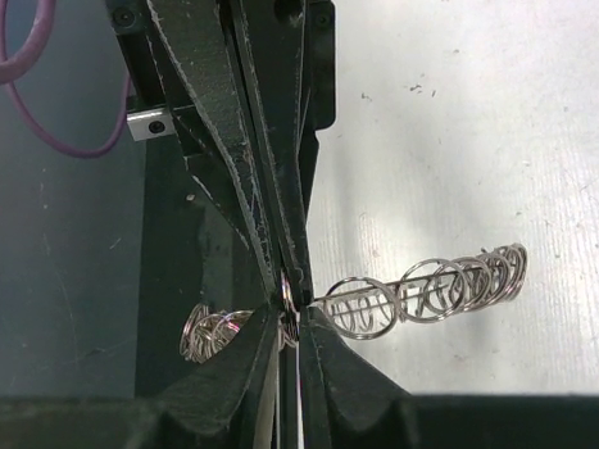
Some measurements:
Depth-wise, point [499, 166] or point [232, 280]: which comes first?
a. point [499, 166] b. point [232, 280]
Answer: a
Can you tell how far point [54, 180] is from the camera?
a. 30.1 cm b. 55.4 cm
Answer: b
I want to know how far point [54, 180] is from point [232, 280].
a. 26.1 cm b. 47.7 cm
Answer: a
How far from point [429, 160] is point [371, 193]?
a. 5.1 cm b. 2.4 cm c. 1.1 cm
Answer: a
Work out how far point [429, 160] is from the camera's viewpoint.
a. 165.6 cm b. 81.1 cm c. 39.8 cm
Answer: c
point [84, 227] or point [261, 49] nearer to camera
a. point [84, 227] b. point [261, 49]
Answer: b
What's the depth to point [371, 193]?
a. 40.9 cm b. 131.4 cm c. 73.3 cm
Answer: a
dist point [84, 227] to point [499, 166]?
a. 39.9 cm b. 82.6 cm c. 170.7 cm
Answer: a
